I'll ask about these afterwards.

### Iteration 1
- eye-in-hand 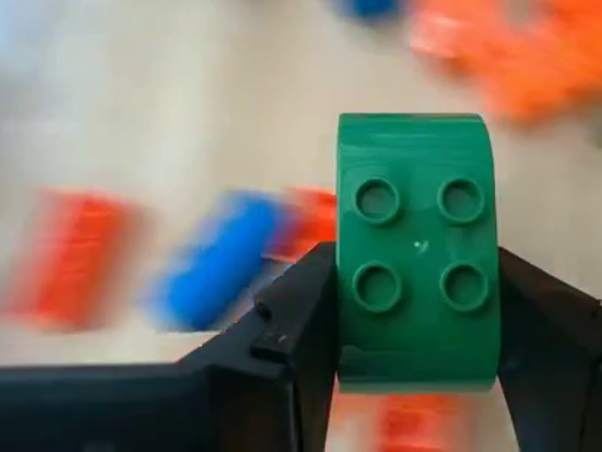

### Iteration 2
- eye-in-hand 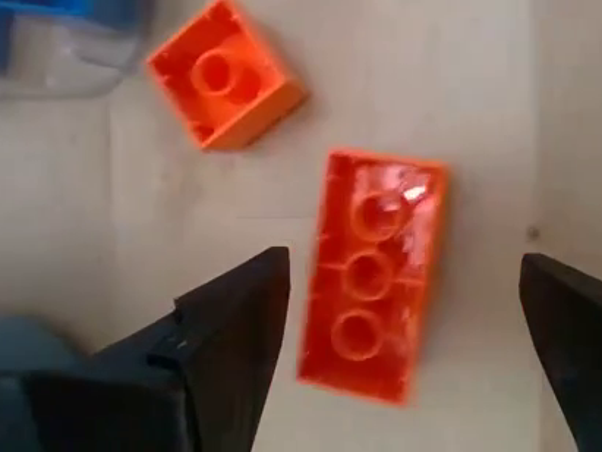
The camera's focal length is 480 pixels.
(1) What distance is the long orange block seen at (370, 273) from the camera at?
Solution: 13.0 cm
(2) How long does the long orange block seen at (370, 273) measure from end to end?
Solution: 6.7 cm
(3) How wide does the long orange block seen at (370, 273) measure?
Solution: 3.2 cm
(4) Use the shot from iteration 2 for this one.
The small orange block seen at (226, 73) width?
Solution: 3.4 cm
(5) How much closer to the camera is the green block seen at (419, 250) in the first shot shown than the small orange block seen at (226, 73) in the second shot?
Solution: 4.7 cm
